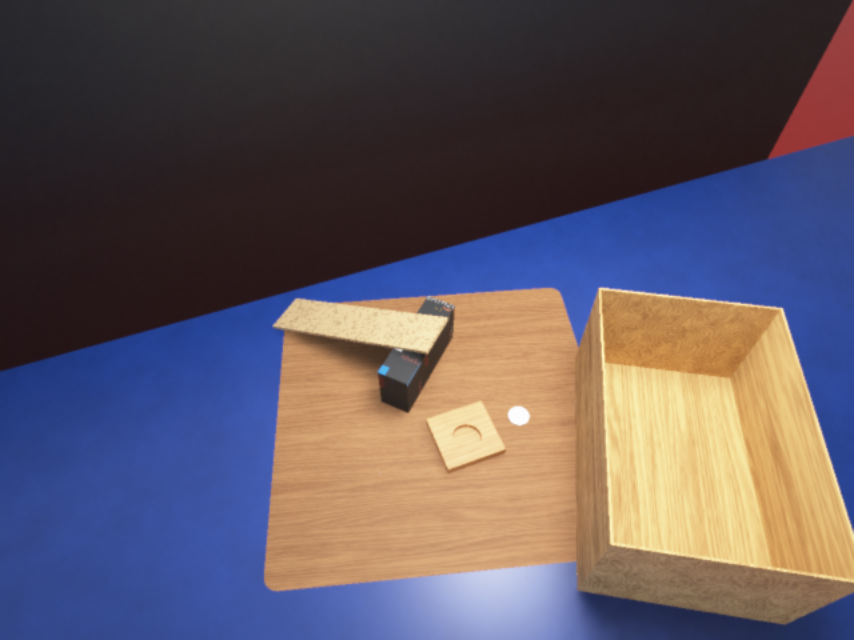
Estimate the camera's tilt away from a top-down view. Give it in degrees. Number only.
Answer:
40
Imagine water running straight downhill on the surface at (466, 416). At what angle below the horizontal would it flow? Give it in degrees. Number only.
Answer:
0
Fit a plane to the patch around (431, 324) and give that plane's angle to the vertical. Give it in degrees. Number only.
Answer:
72
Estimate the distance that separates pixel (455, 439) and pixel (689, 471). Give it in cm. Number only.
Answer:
23.9
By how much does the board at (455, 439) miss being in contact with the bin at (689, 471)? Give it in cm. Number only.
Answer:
7.3
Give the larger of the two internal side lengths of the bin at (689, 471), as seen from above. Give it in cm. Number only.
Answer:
25.4
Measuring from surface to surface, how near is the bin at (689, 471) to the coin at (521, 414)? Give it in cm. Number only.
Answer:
5.0
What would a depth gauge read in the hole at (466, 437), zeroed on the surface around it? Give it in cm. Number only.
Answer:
0.6
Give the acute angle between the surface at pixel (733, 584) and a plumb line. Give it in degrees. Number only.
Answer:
0
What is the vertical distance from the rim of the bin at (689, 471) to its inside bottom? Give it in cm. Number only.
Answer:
12.1
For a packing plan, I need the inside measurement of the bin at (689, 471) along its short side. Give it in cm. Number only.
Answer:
17.3
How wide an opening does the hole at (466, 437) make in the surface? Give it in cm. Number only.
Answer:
3.1
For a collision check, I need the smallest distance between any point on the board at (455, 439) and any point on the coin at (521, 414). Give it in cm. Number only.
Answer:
2.2
